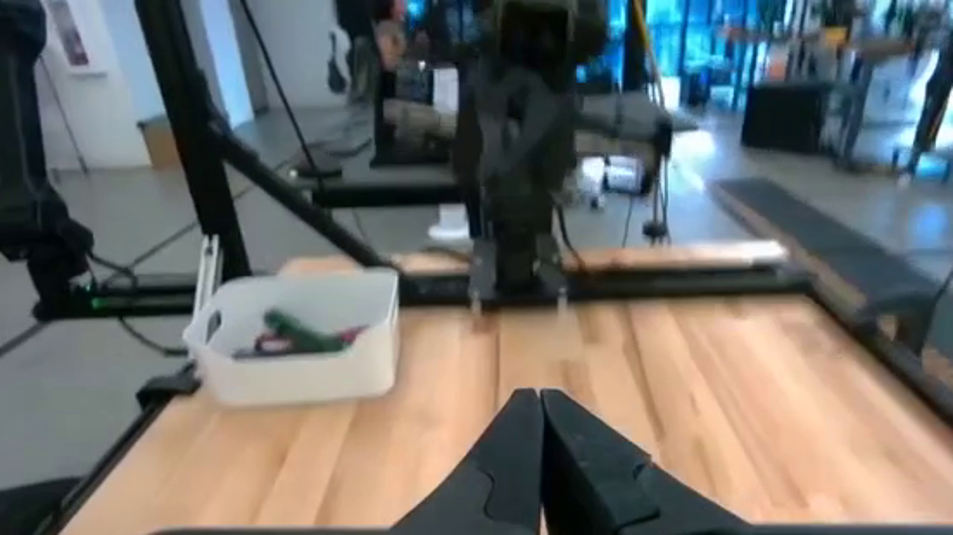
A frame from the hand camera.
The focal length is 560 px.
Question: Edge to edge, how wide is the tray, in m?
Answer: ~0.191 metres

